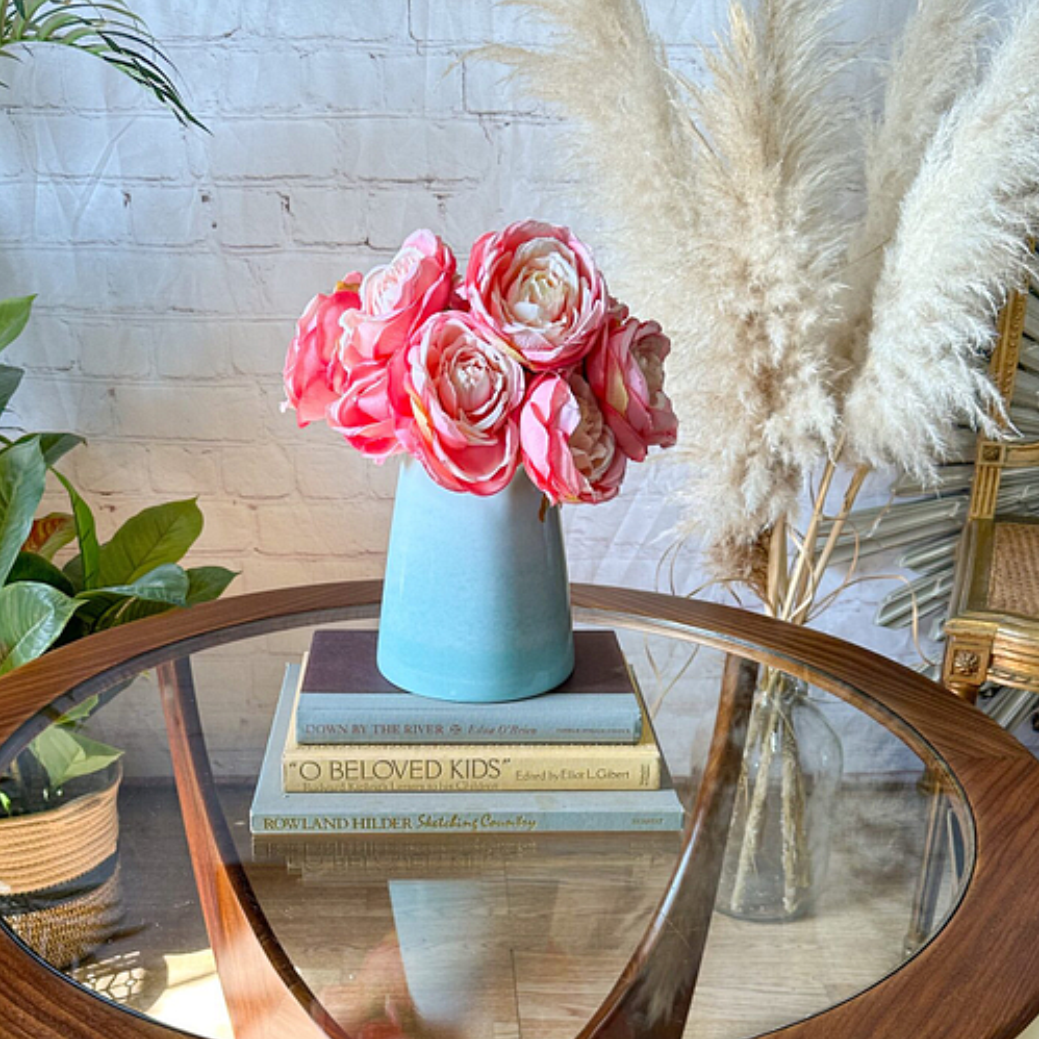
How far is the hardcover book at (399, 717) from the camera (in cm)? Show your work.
Edges: (299, 686), (631, 686)
True size ≈ 24.9 cm
Size in pixels = 631 - 299 = 332 px
Focal length ≈ 1420 px
Depth = focal length × true size / size in pixels = 1420 × 24.9 / 332 = 106.5 cm
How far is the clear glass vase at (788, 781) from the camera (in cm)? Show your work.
Edges: (800, 681), (756, 921)
True size ≈ 18.7 cm
Size in pixels = √((800 - 756)² + (921 - 681)²) = 244 px
Depth = focal length × true size / size in pixels = 1420 × 18.7 / 244 = 108.8 cm
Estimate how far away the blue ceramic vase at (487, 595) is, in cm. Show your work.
Edges: (518, 469), (518, 699)
True size ≈ 17.7 cm
Size in pixels = 699 - 469 = 230 px
Depth = focal length × true size / size in pixels = 1420 × 17.7 / 230 = 109.3 cm
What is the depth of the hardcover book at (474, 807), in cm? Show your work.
Edges: (271, 719), (682, 826)
True size ≈ 30.2 cm
Size in pixels = √((682 - 271)² + (826 - 719)²) = 425 px
Depth = focal length × true size / size in pixels = 1420 × 30.2 / 425 = 100.9 cm
